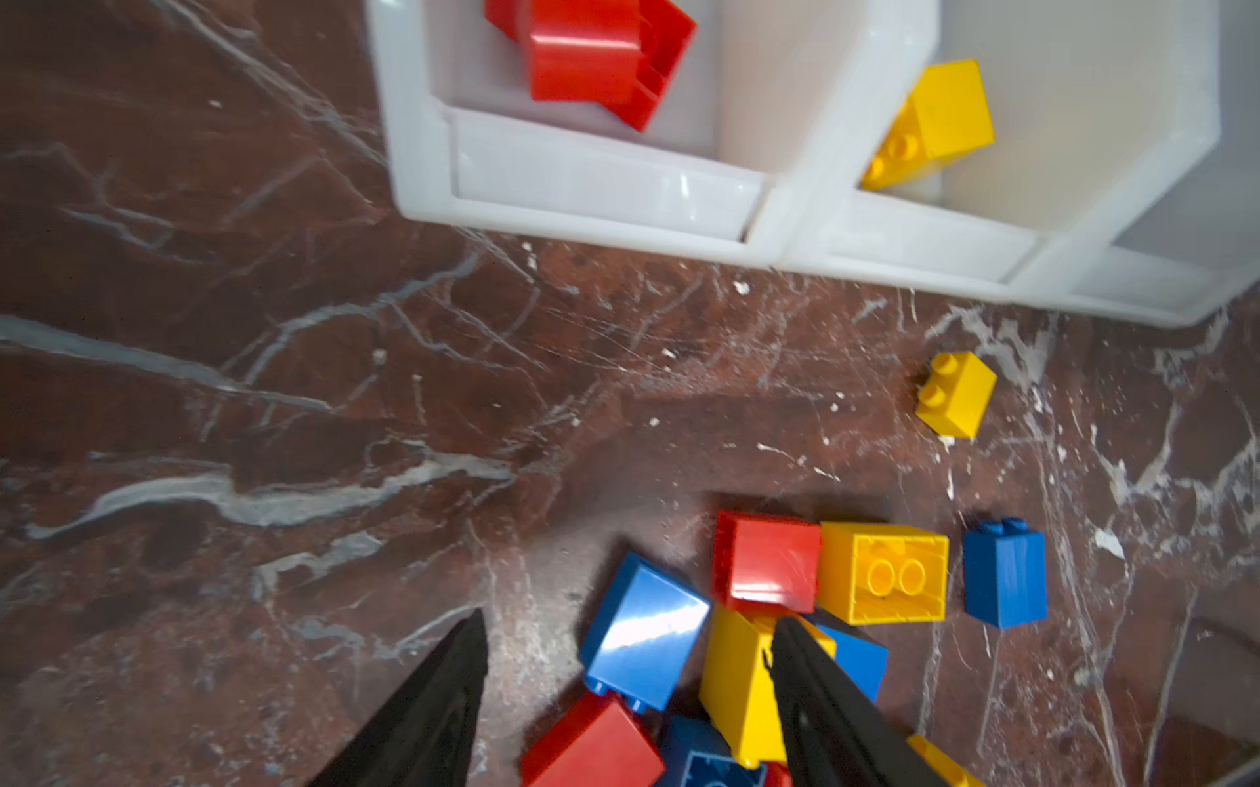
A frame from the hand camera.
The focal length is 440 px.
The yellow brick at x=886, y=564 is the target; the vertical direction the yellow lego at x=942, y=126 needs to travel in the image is down.
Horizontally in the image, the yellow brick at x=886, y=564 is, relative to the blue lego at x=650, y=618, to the right.
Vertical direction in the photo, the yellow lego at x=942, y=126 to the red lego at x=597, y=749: down.
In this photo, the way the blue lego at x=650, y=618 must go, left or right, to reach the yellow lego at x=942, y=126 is right.
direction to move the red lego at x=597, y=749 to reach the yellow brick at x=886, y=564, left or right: right
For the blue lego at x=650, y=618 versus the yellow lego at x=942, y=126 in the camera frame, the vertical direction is down.
